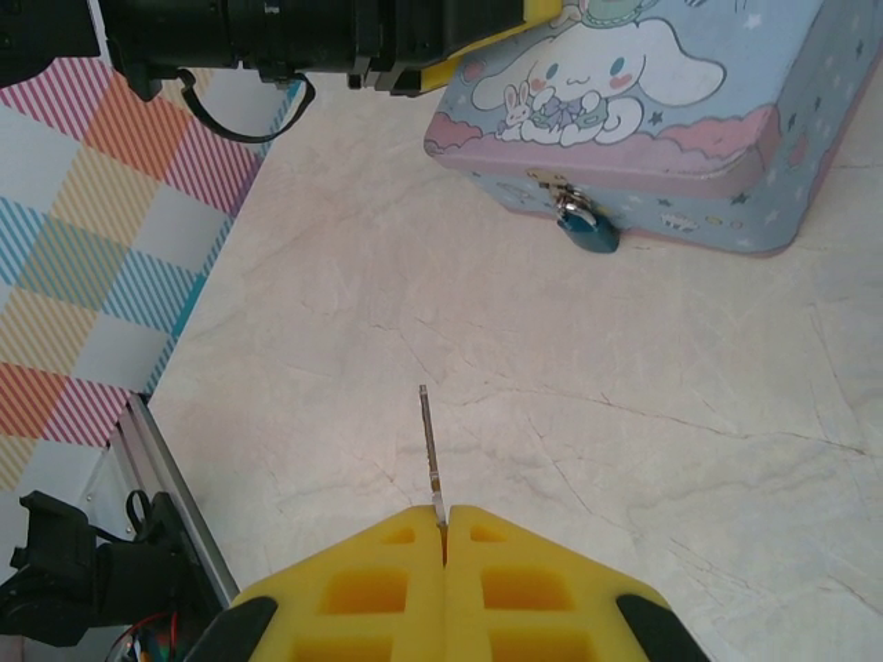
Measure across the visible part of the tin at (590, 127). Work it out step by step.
Physical size: about 18.8 cm
Edges: (428, 127), (846, 127)
Apparent size = 846 - 428 = 418 px
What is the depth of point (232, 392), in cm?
51.6
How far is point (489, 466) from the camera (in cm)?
29.3
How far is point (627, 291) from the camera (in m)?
0.270
